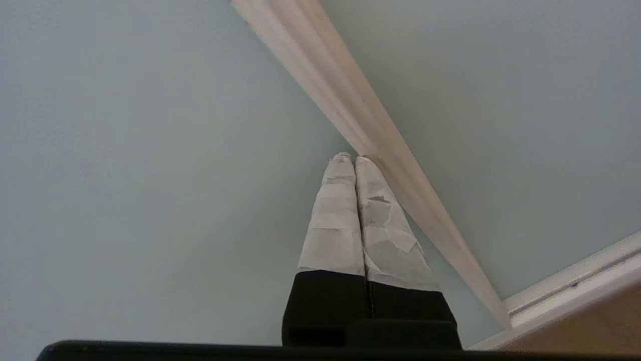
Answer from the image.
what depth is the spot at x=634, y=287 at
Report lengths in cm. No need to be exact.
62 cm
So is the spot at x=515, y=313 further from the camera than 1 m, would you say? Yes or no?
No
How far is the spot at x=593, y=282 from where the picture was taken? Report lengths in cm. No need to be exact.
57 cm
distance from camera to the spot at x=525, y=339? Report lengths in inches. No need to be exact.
26 in
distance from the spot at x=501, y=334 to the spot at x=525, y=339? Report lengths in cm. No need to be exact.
9 cm
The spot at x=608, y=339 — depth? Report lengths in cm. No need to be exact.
60 cm
